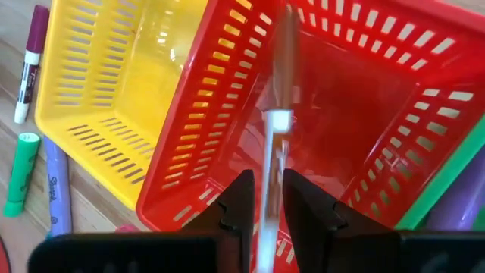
the red basket at [394, 136] lateral side = Right.
tool-frame up/down offset to the red basket at [394, 136] = Up 1.0 cm.
fingertip plane to the red basket at [394, 136] = 2.6 cm.
